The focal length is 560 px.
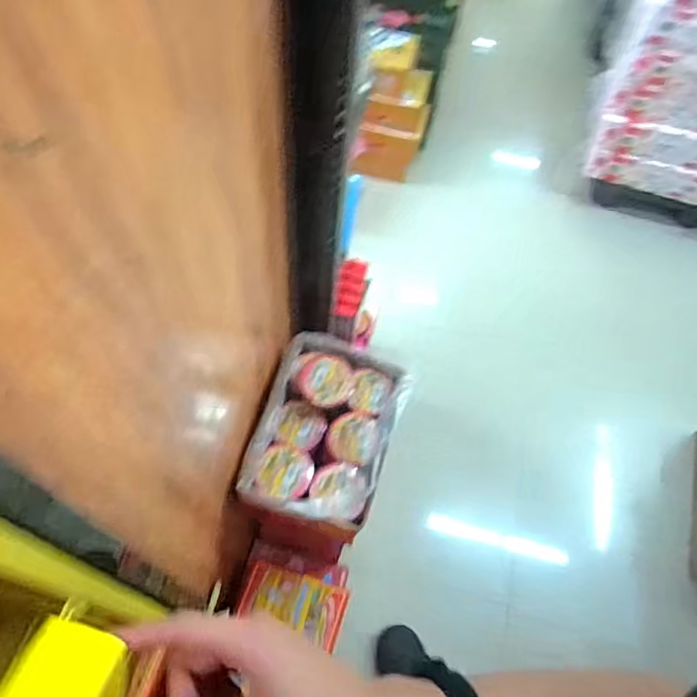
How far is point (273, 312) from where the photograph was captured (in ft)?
2.890

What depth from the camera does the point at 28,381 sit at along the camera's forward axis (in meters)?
0.317

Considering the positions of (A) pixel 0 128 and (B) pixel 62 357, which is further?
(B) pixel 62 357

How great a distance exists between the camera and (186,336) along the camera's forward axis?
53.9cm

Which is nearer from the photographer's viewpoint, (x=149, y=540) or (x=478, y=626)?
(x=149, y=540)

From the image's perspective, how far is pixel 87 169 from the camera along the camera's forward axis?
31.9 centimetres

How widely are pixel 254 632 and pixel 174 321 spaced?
277 millimetres

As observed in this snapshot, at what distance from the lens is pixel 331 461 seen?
37.64 inches

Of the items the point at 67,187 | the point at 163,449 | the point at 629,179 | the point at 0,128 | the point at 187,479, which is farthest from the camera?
the point at 629,179

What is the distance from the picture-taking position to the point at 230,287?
0.638 m

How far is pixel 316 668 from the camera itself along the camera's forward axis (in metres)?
0.322

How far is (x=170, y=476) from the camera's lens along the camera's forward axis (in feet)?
1.982

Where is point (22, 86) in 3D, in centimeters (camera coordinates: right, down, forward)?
(-14.9, -11.9, 25.6)

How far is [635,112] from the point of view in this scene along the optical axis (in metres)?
1.990

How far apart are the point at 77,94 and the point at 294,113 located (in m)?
0.426

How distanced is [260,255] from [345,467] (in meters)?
0.393

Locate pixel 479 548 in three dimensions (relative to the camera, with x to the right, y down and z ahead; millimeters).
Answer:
(370, 565, 1584)

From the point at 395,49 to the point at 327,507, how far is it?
67.55 inches

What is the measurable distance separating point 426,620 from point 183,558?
1.106 m

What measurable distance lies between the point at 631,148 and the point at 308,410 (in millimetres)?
1815

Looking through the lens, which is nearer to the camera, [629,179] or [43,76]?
[43,76]

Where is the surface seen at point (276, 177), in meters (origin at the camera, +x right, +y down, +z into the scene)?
(-0.090, -0.212, 0.695)

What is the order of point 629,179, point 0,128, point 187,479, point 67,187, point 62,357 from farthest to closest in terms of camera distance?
point 629,179 > point 187,479 > point 62,357 > point 67,187 > point 0,128
